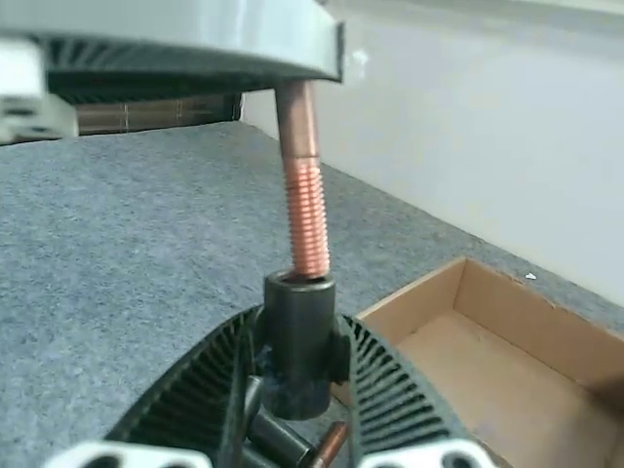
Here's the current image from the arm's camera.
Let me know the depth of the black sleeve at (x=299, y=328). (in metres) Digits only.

0.110

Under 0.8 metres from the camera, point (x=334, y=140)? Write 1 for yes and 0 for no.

1

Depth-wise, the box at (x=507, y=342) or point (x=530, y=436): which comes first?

point (x=530, y=436)

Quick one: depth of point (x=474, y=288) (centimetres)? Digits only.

35.6

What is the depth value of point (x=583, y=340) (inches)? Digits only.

12.1

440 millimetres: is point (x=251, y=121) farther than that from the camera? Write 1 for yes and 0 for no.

1

